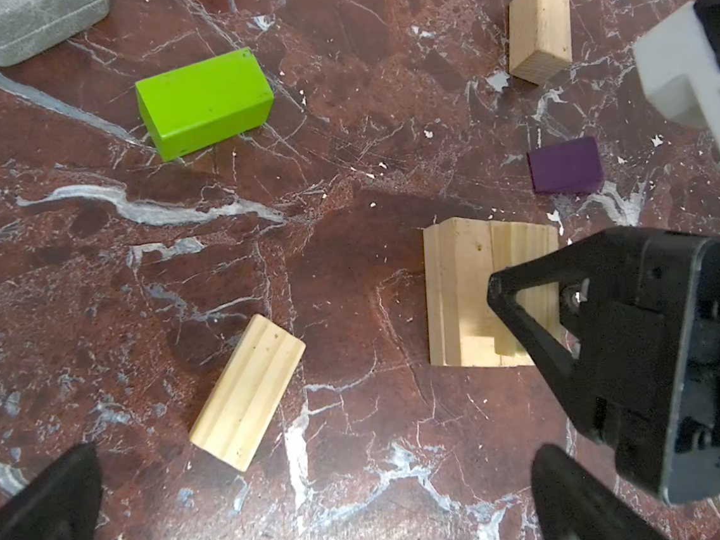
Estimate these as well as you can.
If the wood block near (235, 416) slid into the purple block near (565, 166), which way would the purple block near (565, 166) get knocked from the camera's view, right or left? Right.
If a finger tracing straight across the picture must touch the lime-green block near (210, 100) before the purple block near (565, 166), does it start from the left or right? Left.
